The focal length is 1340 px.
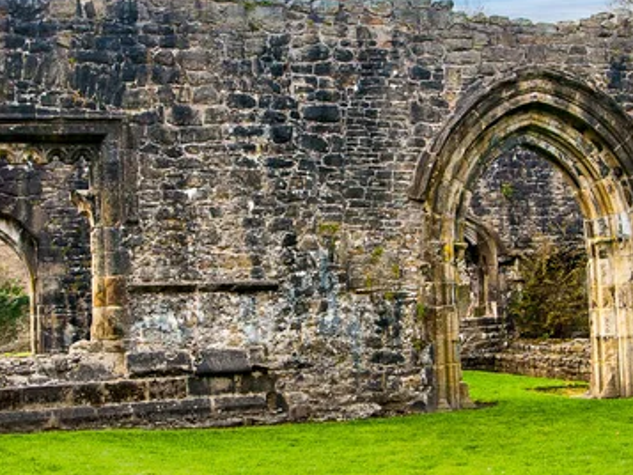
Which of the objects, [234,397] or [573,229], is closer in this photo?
[234,397]

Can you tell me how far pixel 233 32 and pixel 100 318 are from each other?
3.07 metres

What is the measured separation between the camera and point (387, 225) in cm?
1355

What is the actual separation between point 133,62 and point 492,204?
10.9 m

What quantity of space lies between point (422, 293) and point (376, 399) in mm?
1190

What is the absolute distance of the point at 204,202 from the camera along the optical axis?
1288 centimetres

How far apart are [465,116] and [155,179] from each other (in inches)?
131

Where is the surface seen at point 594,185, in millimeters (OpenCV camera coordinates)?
(3083, -579, 14784)

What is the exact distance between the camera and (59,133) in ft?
40.8

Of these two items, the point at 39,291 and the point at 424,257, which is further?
the point at 39,291

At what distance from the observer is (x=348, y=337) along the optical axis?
1336 cm

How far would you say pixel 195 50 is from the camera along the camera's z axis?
509 inches

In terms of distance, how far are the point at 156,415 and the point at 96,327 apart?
1005 mm

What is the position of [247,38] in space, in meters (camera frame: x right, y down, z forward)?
(-0.68, -1.96, 13.14)

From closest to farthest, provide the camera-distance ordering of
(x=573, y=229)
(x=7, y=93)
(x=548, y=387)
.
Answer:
(x=7, y=93) < (x=548, y=387) < (x=573, y=229)

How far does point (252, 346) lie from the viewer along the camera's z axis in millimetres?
12988

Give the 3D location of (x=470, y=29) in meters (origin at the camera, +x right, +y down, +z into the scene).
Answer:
(1.61, -2.18, 13.94)

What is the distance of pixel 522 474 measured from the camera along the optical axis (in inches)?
368

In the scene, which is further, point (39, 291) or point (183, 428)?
point (39, 291)

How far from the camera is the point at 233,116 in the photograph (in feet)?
42.7

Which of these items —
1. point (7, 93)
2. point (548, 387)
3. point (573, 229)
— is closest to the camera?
point (7, 93)

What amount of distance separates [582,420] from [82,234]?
28.5 feet

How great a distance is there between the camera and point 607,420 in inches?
485
